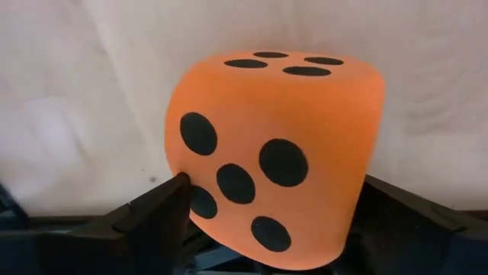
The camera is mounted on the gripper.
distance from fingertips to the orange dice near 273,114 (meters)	0.045
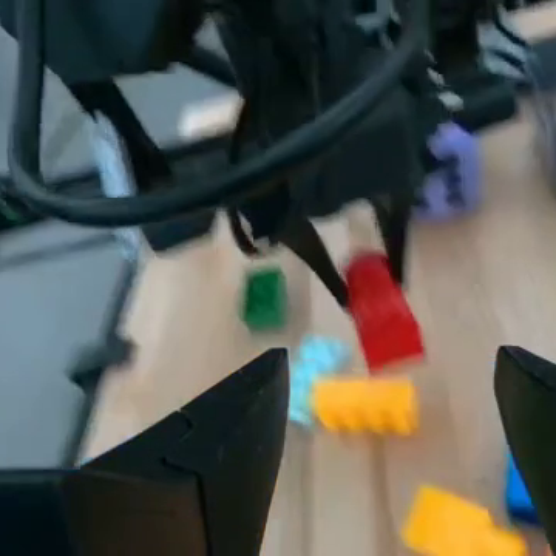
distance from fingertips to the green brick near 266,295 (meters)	0.303
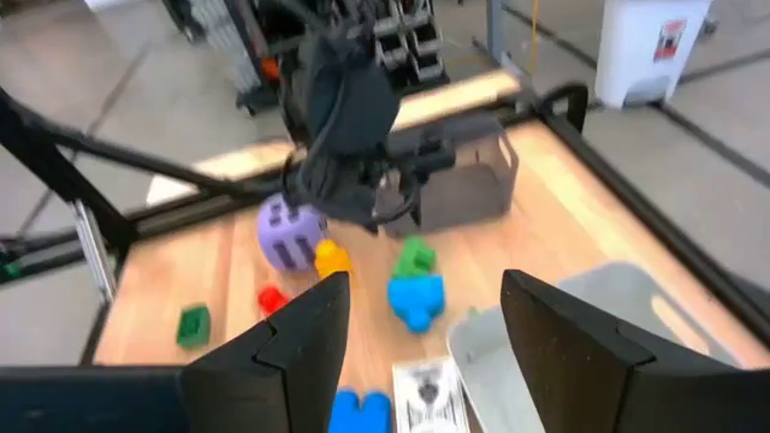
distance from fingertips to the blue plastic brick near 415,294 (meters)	0.332
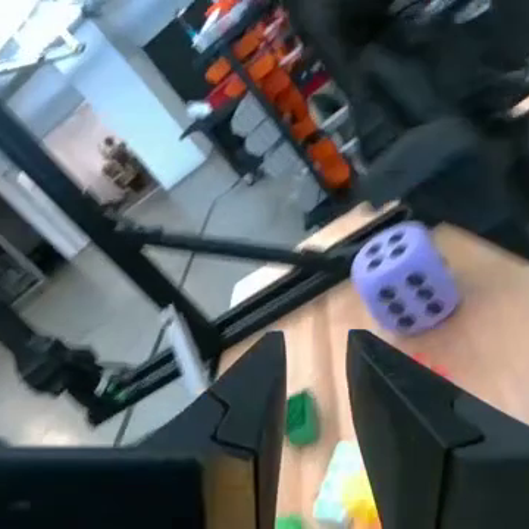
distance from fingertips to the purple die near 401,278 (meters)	0.343
